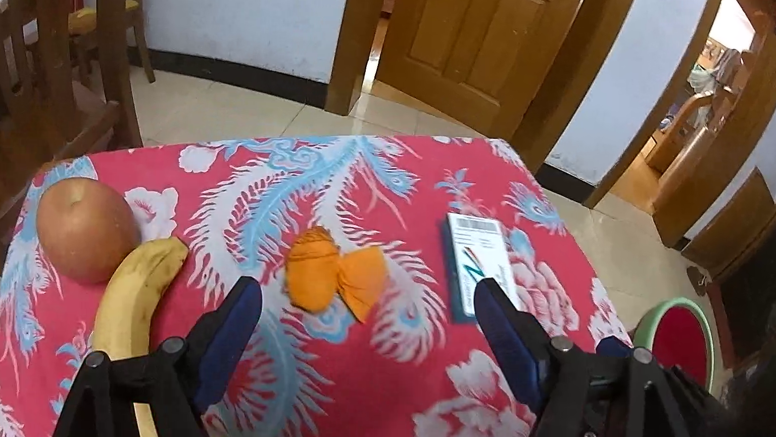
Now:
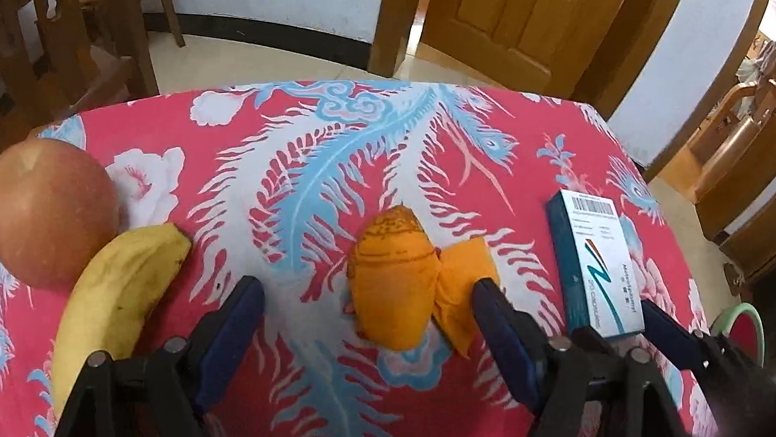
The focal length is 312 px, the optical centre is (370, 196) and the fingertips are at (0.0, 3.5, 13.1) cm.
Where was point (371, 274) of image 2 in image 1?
[295, 266]
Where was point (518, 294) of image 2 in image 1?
[405, 284]
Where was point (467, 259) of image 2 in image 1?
[365, 260]
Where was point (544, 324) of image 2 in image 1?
[427, 306]
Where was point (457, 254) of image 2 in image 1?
[358, 257]
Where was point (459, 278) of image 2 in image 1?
[358, 272]
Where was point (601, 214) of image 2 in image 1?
[483, 230]
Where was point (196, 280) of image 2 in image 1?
[191, 273]
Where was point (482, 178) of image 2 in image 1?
[385, 207]
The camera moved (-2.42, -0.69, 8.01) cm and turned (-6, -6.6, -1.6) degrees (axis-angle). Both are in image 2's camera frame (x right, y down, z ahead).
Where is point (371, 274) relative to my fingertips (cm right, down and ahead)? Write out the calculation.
In image 1: (295, 266)
Lens distortion: small
With the camera's turn undone = (295, 266) rotated by (6, 6.6, 1.6) degrees = (332, 230)
Shift in y = 230 − 274 = -44 px
Pixels from centre = 230 − 196 = 34 px
Depth = (focal length × move down − pixels from centre × move ahead) / shift = (312 × (-0.69) − 34 × 8.01) / (-44) = (-215.28 − 272.34) / (-44) = -487.62 / (-44) = 11.1 cm
Right of the camera = (x − centre x) × depth / focal length = (371 − 370) × 11.1 / 312 = 0.0 cm
Down from the camera = (y − centre y) × depth / focal length = (274 − 196) × 11.1 / 312 = 2.8 cm
From the fingertips = (right, down, depth) − fingertips = (0.0, 2.8, 11.1) − (0.0, 3.5, 13.1) = (0.0, -0.7, -2.0) cm
Would the fingertips close on that exact spot? maybe
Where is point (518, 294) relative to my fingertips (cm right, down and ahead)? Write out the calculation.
In image 1: (405, 284)
Lens distortion: too large to triangulate
Depth by eye ≈ 13.5 cm
Right of the camera ≈ 7.3 cm
Down from the camera ≈ 4.8 cm
From the fingertips = (right, down, depth) − fingertips = (7.3, 4.8, 13.5) − (0.0, 3.5, 13.1) = (7.3, 1.3, 0.4) cm
Would the fingertips close on that exact spot? no
